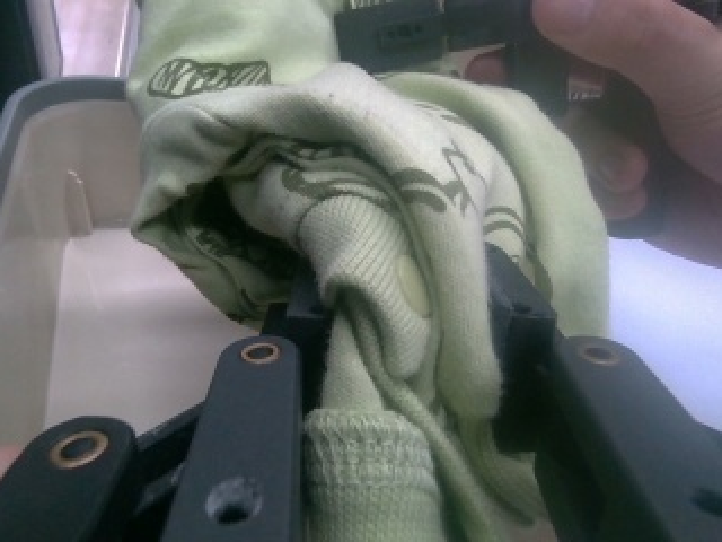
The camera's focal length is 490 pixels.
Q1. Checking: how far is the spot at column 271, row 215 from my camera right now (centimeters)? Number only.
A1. 9.4

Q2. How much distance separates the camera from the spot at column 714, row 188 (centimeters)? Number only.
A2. 18.7

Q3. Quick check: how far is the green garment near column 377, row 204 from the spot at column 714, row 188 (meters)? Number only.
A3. 0.166

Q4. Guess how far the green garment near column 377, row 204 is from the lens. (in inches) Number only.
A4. 3.4

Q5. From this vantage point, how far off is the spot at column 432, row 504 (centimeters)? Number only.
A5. 7.3

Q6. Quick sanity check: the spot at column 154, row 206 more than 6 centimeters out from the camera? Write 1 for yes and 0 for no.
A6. 1

